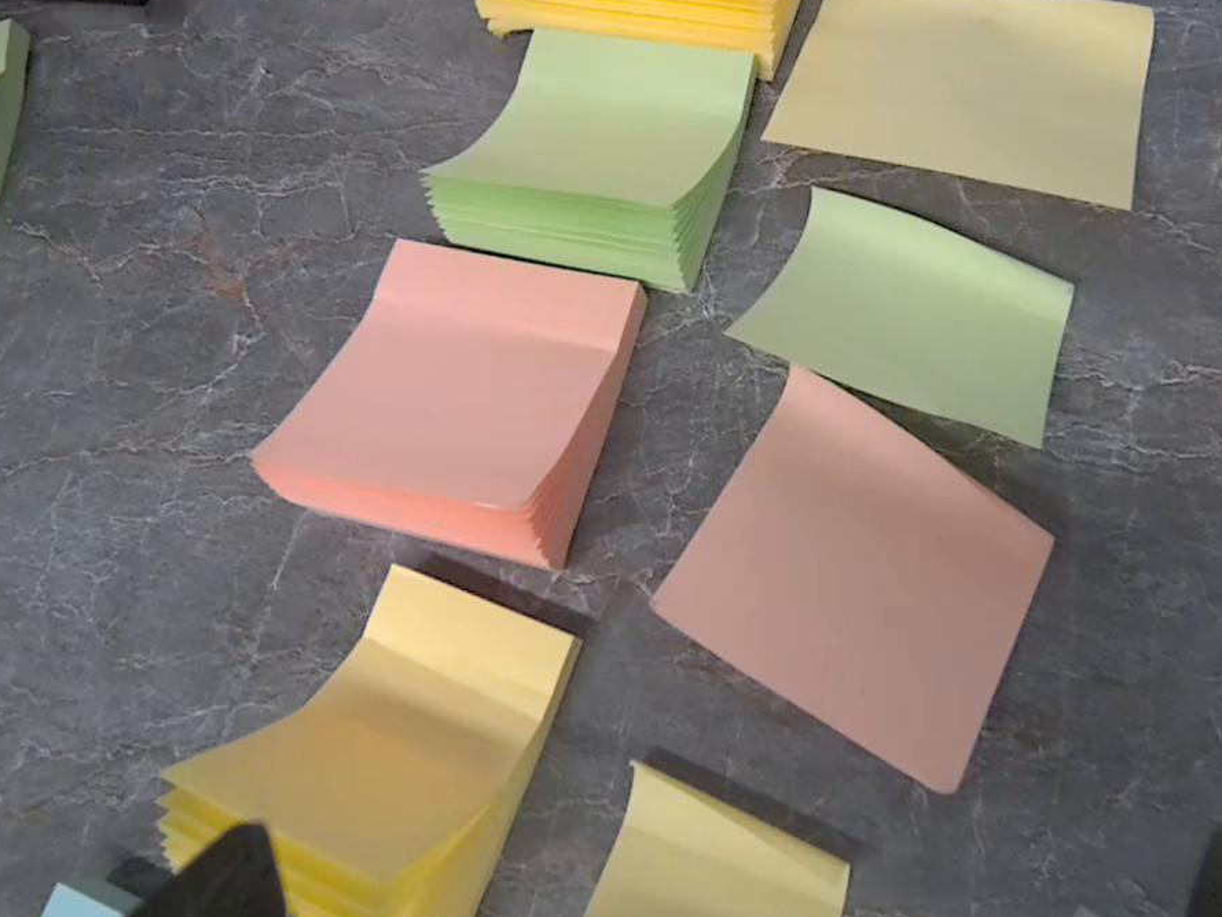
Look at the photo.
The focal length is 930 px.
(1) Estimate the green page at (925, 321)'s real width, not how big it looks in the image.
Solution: 4.9 centimetres.
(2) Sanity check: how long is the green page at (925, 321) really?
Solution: 7.6 centimetres.
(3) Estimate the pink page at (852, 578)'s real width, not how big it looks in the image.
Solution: 7.7 centimetres.
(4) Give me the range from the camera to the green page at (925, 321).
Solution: 24.6 centimetres.
